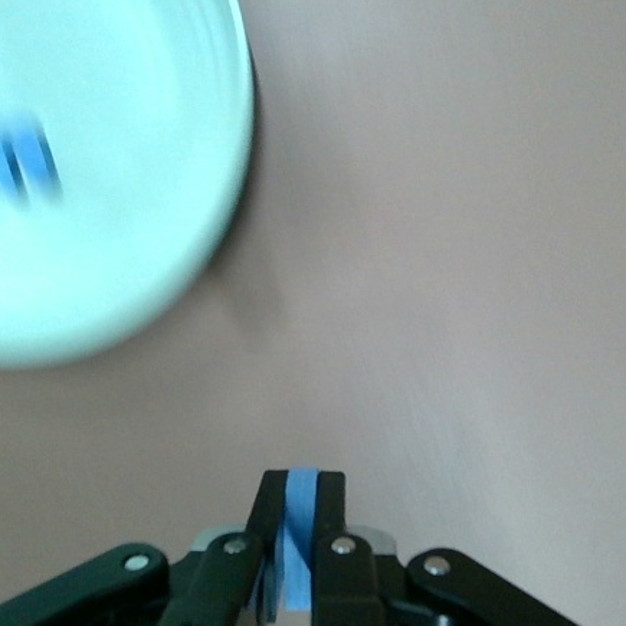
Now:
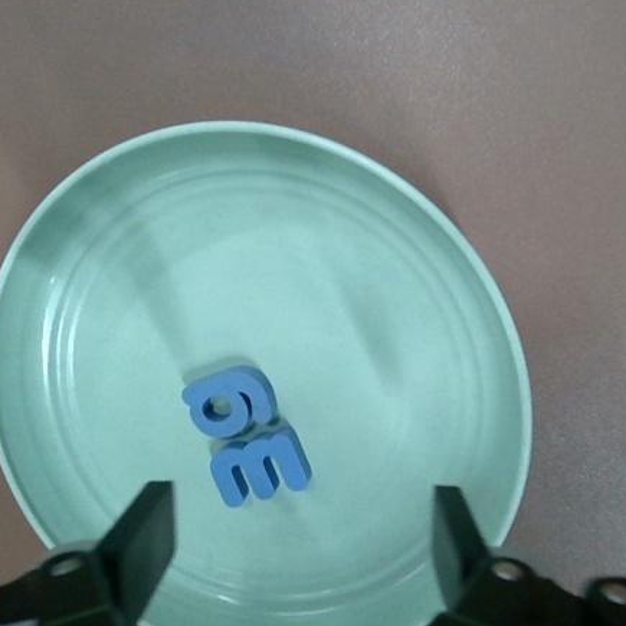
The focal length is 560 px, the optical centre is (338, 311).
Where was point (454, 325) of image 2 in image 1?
[200, 31]
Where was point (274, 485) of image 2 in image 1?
[16, 182]
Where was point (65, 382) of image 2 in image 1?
out of view
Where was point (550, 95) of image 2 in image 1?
out of view
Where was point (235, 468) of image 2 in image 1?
out of view
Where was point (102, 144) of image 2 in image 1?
out of view
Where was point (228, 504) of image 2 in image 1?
out of view
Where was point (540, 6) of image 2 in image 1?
out of view
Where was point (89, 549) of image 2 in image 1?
on the gripper
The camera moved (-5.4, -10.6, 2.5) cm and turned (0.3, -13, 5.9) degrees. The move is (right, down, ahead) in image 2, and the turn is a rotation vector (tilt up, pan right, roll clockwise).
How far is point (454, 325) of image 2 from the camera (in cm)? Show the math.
In image 1: (200, 31)
Lens distortion: small
With the camera's turn undone = (200, 31) rotated by (-0.3, 13, -5.9) degrees = (303, 53)
Disparity in y = 53 - 325 = -272 px
Pixels from centre = 53 - 311 = -258 px
Depth = (focal length · move down - pixels from centre · move ahead) / disparity = (560 · (-10.6) - (-258) · 2.5) / (-272) = (-5936 - (-645)) / (-272) = -5291 / (-272) = 19.5 cm
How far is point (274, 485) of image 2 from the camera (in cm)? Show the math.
In image 1: (16, 182)
Lens distortion: small
With the camera's turn undone = (16, 182) rotated by (-0.3, 13, -5.9) degrees = (158, 222)
Disparity in y = 222 - 485 = -263 px
Pixels from centre = 222 - 311 = -89 px
Depth = (focal length · move down - pixels from centre · move ahead) / disparity = (560 · (-10.6) - (-89) · 2.5) / (-263) = (-5936 - (-222.5)) / (-263) = -5713.5 / (-263) = 21.7 cm
